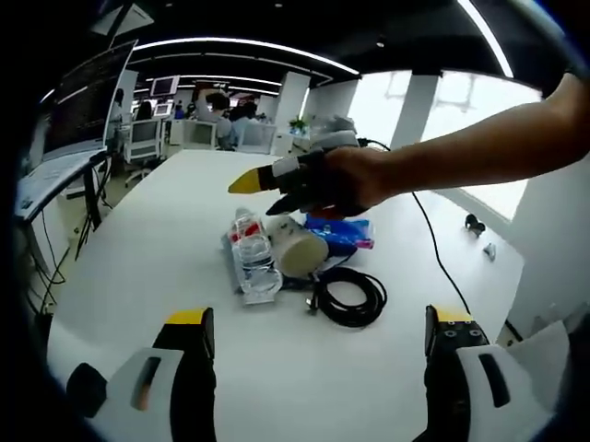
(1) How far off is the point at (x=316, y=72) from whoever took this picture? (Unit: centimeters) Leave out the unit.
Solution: 423.6
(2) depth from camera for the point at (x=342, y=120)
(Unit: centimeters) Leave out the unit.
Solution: 25.0
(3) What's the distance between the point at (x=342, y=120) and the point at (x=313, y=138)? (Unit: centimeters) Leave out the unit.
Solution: 5.1
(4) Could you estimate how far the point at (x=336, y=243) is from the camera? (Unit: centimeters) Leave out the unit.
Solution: 33.8
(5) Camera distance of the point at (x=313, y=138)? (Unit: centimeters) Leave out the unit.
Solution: 25.9
